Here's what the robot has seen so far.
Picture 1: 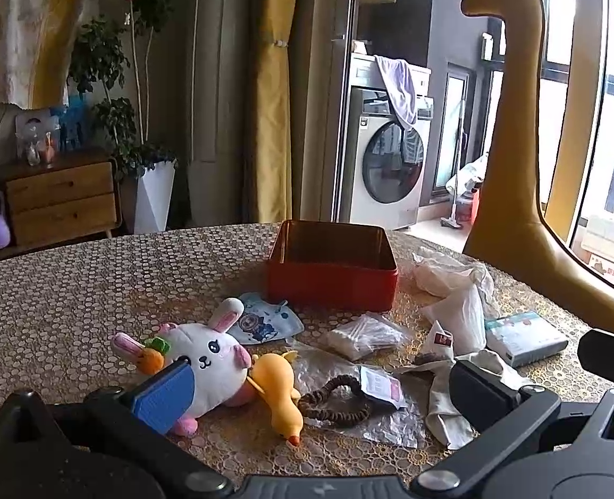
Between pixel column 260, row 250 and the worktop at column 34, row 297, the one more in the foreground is the worktop at column 34, row 297.
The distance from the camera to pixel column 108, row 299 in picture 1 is 53.5cm.
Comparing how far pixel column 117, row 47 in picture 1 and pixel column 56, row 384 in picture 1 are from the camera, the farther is pixel column 117, row 47 in picture 1.
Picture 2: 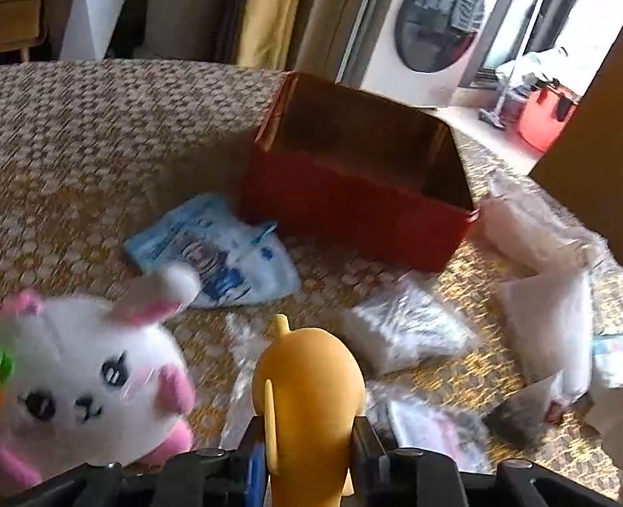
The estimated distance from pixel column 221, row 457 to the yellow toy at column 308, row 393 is 4.1cm.
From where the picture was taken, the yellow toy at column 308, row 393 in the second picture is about 12.8cm away.
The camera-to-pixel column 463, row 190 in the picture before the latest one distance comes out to 262.1cm.
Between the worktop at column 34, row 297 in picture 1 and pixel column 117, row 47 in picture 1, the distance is 143.8cm.
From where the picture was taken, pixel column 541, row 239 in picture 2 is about 43.3cm away.
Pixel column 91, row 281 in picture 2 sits 30.2cm from the camera.
